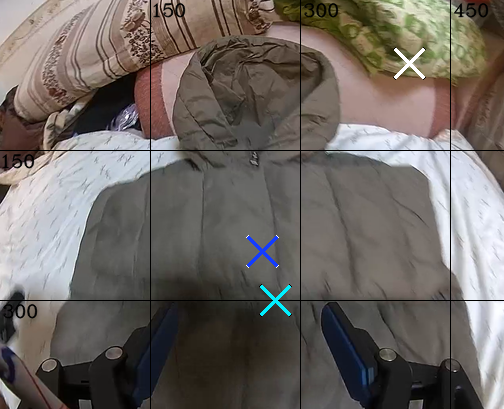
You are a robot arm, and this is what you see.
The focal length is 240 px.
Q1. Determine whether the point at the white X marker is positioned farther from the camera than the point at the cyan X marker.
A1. yes

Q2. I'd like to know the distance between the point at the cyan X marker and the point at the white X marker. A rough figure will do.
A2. about 0.46 metres

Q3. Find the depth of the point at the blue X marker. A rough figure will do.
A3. about 0.22 metres

